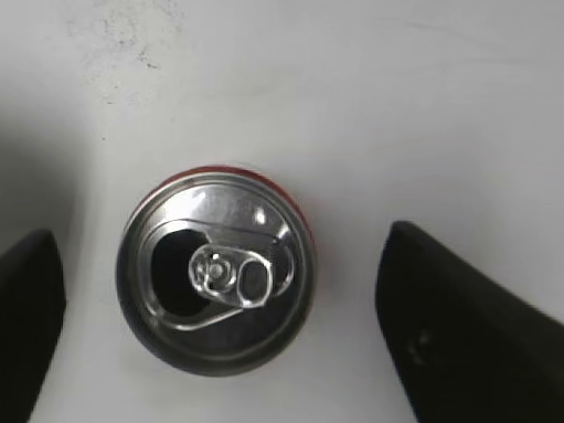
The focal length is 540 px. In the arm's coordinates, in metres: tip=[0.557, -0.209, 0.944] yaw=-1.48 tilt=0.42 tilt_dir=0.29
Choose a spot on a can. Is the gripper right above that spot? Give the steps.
Can: at (216, 272)
Spot straight below the gripper: (228, 252)
Error right in the image ~ -0.003 m
Error up in the image ~ -0.006 m
Image right, in the arm's axes = (cos(yaw), sin(yaw)) = (cos(-1.48), sin(-1.48)) = (0.091, -0.996)
Image up, in the arm's axes = (-sin(yaw), cos(yaw)) = (0.996, 0.091)
Move = error right * image right + error up * image up = -0.003 * (0.091, -0.996) + (-0.006) * (0.996, 0.091) = (-0.006, 0.002) m
Target = tip + move = (0.557, -0.209) + (-0.006, 0.002) = (0.551, -0.207) m
Length of the move = sqrt((-0.006)**2 + 0.002**2) = 0.006 m
Lined up (within 0.02 m)? 0.006 < 0.02, so yes
